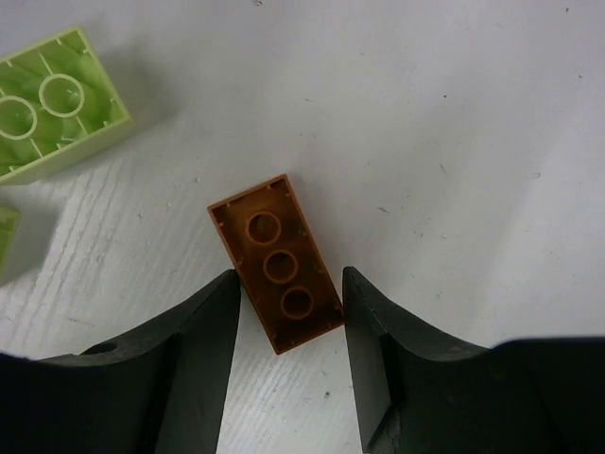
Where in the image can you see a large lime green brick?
(52, 105)
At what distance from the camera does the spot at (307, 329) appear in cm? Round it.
Approx. 15 centimetres
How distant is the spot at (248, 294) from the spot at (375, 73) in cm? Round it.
Approx. 10 centimetres
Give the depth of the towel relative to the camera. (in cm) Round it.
Not visible
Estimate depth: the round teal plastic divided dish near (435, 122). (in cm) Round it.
No round teal plastic divided dish visible
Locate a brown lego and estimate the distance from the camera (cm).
(279, 266), 14 centimetres
